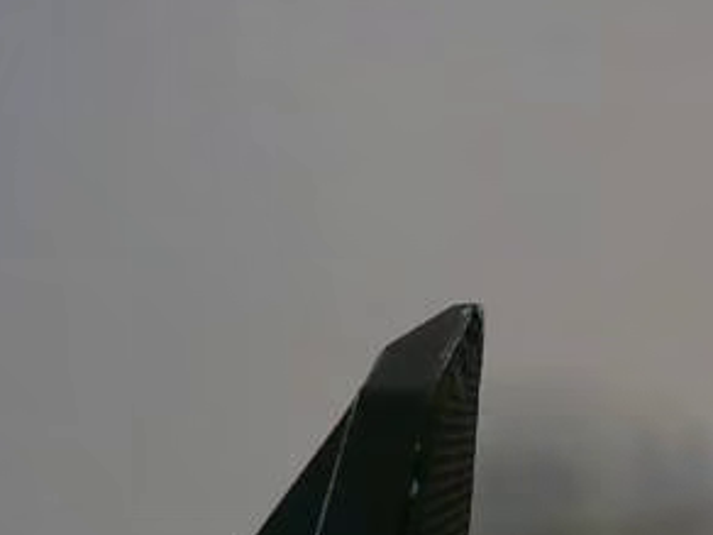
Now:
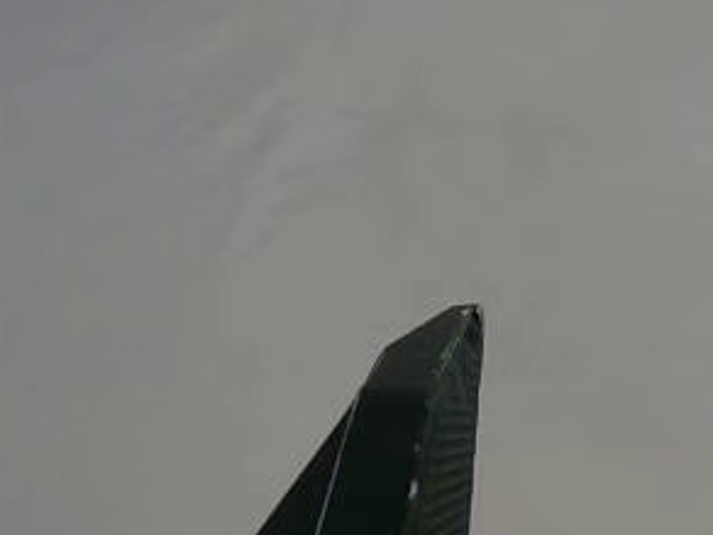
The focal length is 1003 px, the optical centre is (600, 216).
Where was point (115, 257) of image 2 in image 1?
[119, 154]
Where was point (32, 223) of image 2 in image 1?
[25, 139]
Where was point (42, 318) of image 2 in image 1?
[67, 244]
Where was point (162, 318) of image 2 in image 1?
[186, 210]
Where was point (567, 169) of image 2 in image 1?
out of view
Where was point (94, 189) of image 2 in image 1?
[73, 81]
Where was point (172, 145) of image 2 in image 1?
[137, 3]
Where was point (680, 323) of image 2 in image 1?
out of view
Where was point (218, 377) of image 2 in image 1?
[262, 261]
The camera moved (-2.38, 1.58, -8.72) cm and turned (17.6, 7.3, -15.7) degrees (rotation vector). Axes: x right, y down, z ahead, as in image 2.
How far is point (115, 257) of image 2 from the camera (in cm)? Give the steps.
Match in image 1: (119, 154)
Lens distortion: small
Corrected for the turn = (119, 154) rotated by (-17.6, -7.3, 15.7) degrees = (-58, 311)
Disparity in x = -58 − 115 = -173 px
Pixels from centre = -58 − 600 = -658 px
Depth = (focal length × move right − pixels from centre × move ahead) / disparity = (1003 × (-2.38) − (-658) × (-8.72)) / (-173) = (-2387.14 − 5737.76) / (-173) = -8124.9 / (-173) = 47.0 cm
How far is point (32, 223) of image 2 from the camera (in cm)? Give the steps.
Match in image 1: (25, 139)
Lens distortion: small
Corrected for the turn = (25, 139) rotated by (-17.6, -7.3, 15.7) degrees = (-154, 267)
Disparity in x = -154 − 32 = -186 px
Pixels from centre = -154 − 600 = -754 px
Depth = (focal length × move right − pixels from centre × move ahead) / disparity = (1003 × (-2.38) − (-754) × (-8.72)) / (-186) = (-2387.14 − 6574.88) / (-186) = -8962.02 / (-186) = 48.2 cm
